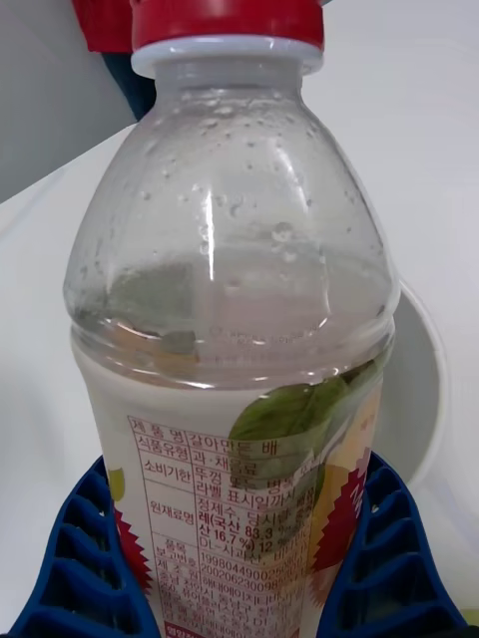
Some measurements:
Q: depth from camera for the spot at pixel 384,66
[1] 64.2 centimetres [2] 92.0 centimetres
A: 1
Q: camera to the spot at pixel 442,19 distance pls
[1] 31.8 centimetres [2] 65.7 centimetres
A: 2
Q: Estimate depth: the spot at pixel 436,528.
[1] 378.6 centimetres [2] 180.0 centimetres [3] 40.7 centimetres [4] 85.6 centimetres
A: 3
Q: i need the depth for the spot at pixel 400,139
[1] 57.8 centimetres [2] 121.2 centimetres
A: 1
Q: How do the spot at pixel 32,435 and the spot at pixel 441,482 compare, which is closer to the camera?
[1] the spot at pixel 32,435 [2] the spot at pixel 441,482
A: 2
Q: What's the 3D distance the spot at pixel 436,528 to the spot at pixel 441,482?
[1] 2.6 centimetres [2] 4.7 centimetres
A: 2
